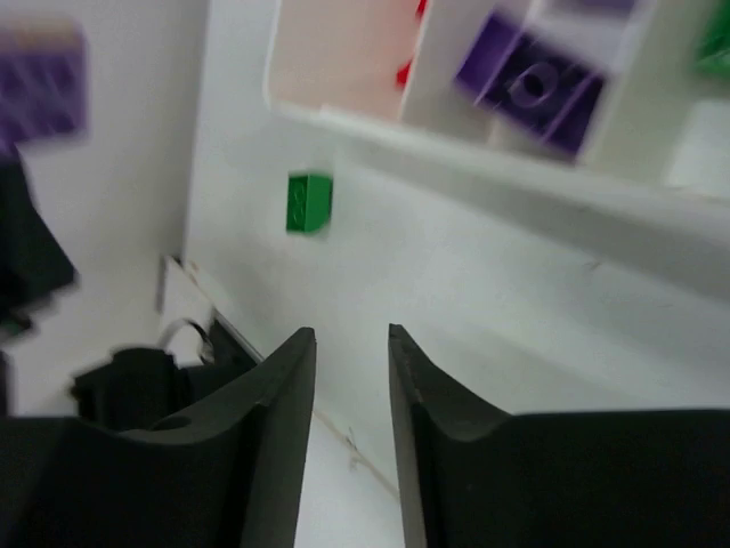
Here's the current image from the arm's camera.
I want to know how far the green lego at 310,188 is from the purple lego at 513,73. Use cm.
19.4cm.

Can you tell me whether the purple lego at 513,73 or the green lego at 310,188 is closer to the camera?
The purple lego.

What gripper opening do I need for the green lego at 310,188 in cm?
3.6cm.

